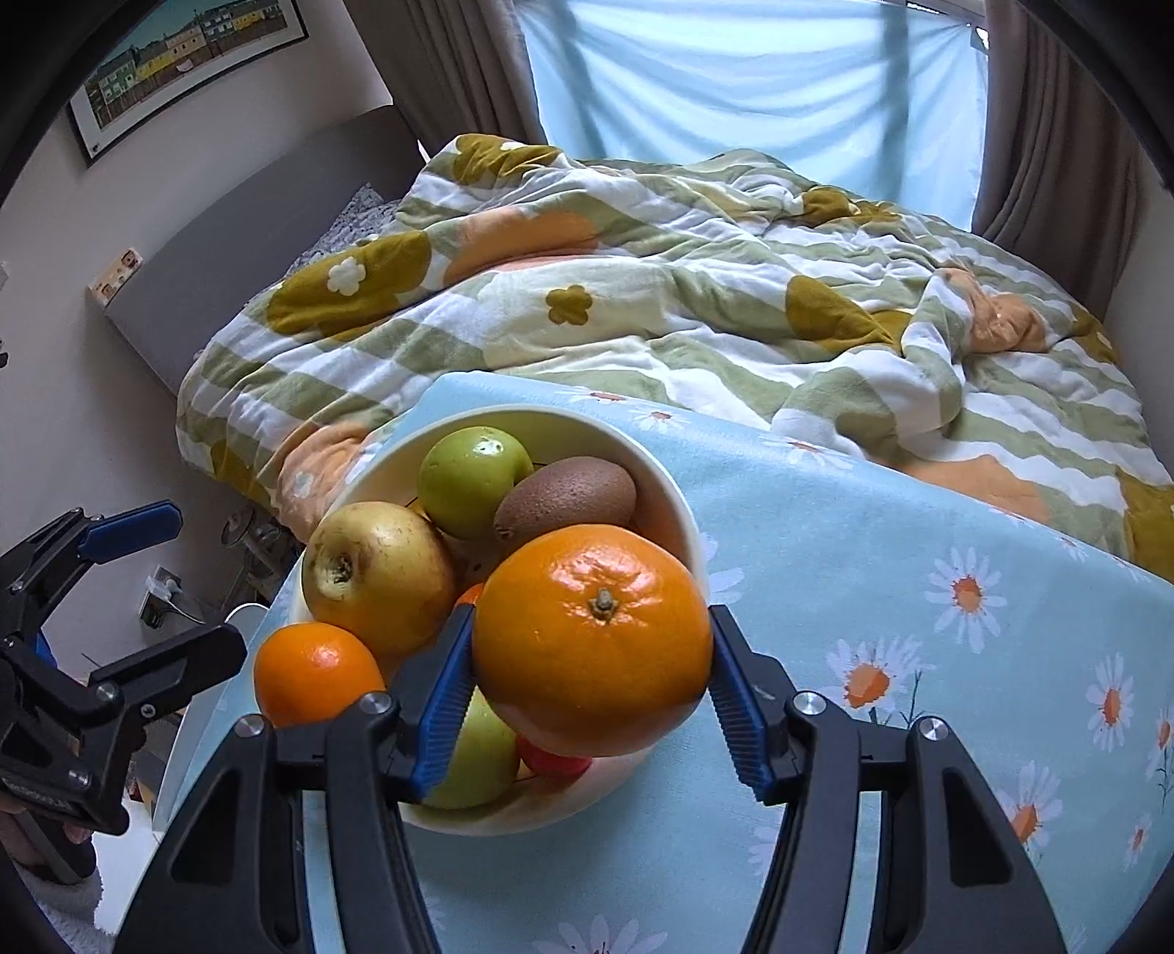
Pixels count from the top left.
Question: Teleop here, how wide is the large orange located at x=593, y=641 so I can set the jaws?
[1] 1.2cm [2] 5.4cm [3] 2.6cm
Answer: [2]

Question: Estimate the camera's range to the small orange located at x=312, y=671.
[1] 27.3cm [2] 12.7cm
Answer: [2]

